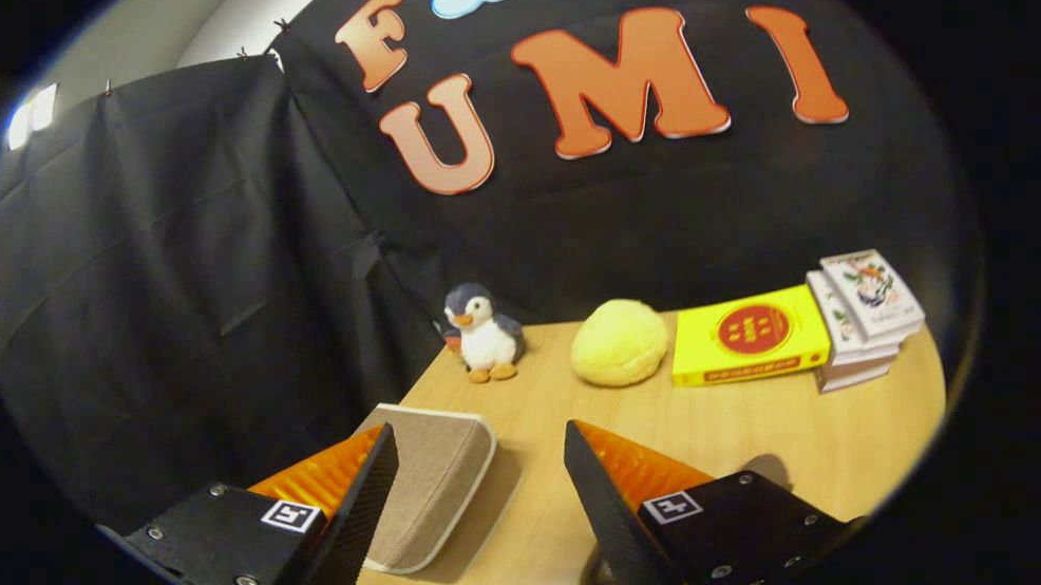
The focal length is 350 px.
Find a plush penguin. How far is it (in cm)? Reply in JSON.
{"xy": [483, 331], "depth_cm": 70.4}
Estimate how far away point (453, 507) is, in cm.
30.8
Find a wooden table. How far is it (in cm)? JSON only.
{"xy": [743, 430], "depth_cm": 35.1}
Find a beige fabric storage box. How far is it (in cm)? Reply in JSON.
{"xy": [433, 478], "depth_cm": 32.0}
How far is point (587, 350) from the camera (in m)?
0.57
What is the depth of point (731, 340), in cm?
47.7
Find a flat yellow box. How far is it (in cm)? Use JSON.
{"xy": [749, 337], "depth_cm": 45.5}
